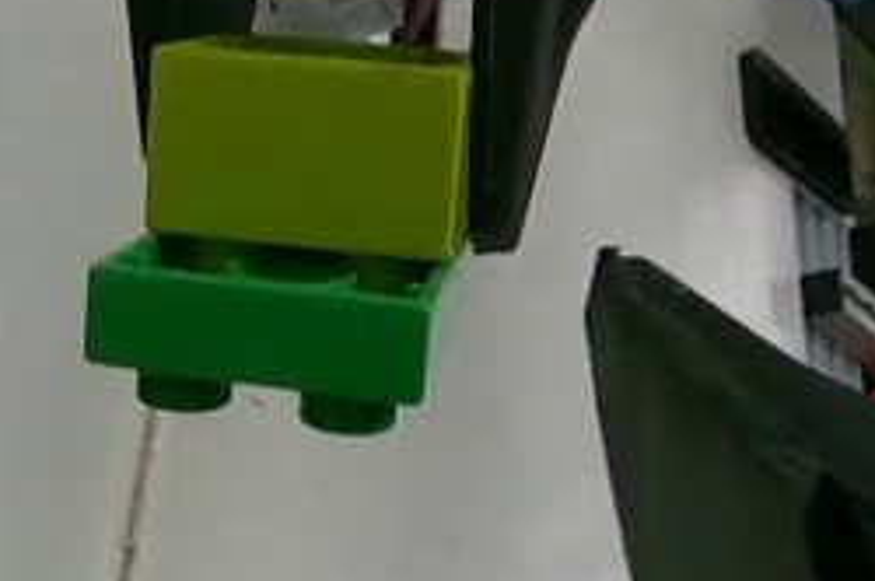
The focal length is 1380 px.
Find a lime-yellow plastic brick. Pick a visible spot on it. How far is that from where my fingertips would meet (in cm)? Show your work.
Where the fingertips would meet: at (280, 288), depth ~ 14.9 cm
Lime-yellow plastic brick: at (285, 141), depth ~ 13.5 cm
Forward = object depth - fingertip depth = 13.5 - 14.9 = -1.4 cm
Right of the fingertips ~ 0.1 cm
Down from the fingertips ~ -1.6 cm
Distance = sqrt(forward**2 + right**2 + down**2) = sqrt((-1.4)**2 + 0.1**2 + (-1.6)**2) = 2.1 cm
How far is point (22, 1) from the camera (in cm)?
47.2
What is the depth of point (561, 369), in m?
0.653
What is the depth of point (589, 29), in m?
0.778
